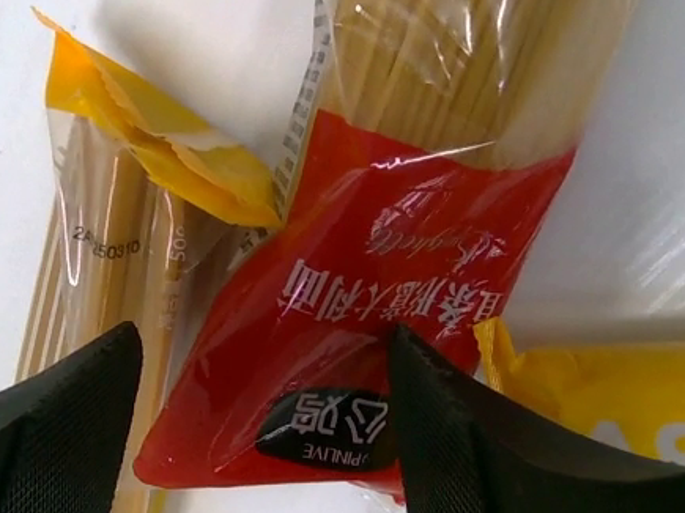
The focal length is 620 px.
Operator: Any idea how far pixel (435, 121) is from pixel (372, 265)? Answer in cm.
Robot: About 3.3 centimeters apart.
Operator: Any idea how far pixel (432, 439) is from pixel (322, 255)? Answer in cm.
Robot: About 5.5 centimeters apart.
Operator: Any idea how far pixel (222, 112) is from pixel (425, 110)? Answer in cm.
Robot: About 7.6 centimeters apart.
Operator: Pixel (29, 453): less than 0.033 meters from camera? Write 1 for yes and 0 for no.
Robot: 0
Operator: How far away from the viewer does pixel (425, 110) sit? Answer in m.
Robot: About 0.131 meters from the camera.
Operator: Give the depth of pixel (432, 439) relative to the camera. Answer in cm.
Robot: Maybe 8.8 centimeters.
